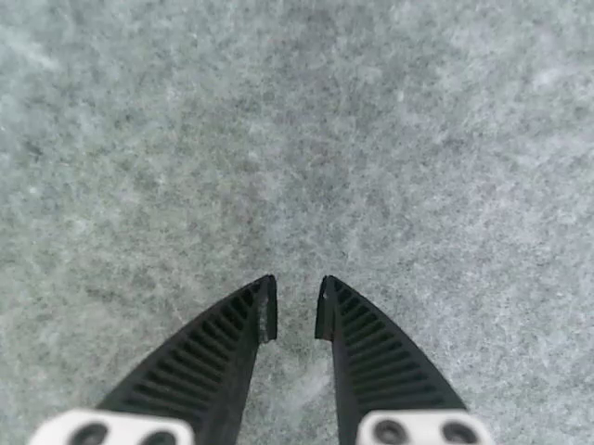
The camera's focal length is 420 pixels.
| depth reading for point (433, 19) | 12 cm |
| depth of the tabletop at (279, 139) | 12 cm |
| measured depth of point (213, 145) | 12 cm |
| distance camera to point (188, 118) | 12 cm |
